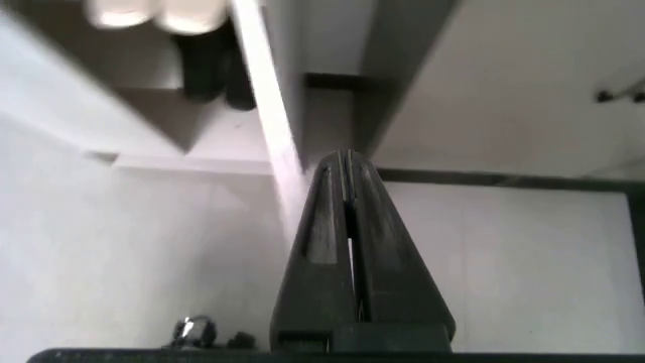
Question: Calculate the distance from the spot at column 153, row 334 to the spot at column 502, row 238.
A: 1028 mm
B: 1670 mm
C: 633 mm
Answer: A

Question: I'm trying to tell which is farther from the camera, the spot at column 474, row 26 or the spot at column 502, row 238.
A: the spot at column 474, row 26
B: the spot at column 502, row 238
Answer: B

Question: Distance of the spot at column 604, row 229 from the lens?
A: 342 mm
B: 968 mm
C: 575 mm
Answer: B

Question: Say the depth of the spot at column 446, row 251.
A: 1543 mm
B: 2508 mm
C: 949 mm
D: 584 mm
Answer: C

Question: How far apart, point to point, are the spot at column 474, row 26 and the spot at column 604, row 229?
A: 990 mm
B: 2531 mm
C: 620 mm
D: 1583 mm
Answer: A

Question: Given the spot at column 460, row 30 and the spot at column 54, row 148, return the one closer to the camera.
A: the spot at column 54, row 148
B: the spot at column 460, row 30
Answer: B

